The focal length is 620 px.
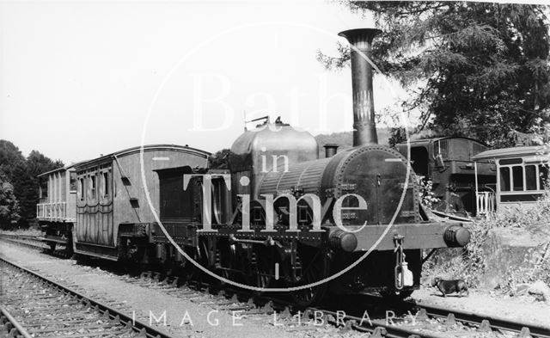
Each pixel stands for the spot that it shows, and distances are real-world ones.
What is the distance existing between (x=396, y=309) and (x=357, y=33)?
417cm

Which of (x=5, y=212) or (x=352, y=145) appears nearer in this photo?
(x=352, y=145)

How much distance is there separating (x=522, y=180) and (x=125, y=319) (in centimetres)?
1173

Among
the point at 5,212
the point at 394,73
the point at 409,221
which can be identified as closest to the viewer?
the point at 409,221

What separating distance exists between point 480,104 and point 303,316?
1120cm

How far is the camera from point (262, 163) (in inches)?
406

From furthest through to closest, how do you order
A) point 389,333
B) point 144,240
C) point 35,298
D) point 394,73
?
point 394,73, point 144,240, point 35,298, point 389,333

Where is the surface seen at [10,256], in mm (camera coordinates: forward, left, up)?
(21938, 9376, -3110)

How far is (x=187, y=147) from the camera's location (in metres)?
16.2

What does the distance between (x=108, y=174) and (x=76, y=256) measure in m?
6.28

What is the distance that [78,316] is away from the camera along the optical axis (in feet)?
30.7

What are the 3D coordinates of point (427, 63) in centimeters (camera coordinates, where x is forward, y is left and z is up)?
(1620, -400, 277)

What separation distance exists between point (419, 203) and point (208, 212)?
406 cm

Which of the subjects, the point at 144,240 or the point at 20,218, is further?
the point at 20,218

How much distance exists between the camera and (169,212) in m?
13.3

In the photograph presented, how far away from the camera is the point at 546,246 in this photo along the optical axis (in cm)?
1070

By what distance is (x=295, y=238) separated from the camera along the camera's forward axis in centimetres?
862

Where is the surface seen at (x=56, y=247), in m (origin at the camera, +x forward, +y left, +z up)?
(27.47, 9.72, -3.47)

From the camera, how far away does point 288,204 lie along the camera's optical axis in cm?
930

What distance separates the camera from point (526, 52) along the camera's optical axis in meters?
16.1

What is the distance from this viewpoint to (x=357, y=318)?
798cm

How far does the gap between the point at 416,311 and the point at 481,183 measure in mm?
10919

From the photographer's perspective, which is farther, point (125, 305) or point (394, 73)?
point (394, 73)
